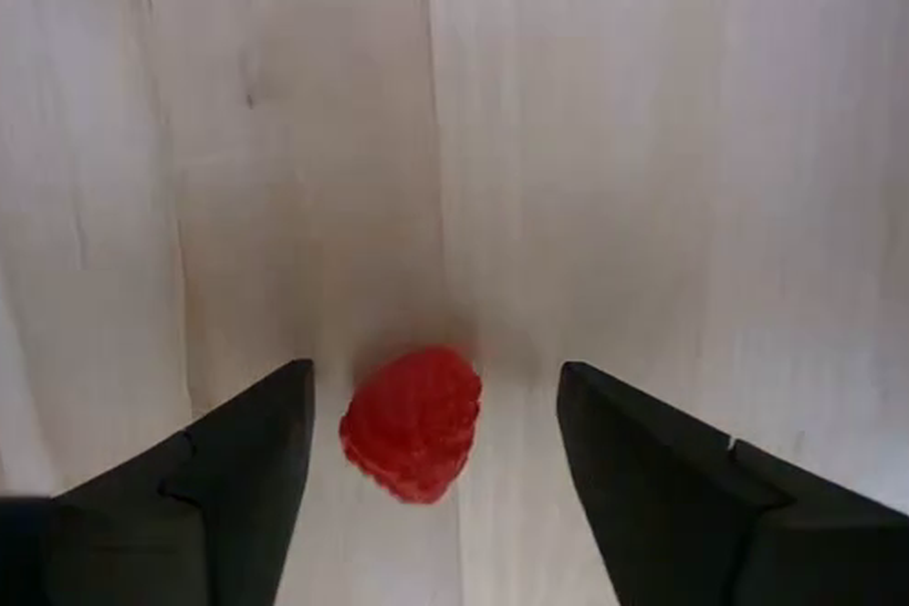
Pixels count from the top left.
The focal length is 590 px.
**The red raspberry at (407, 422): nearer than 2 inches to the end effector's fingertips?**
yes

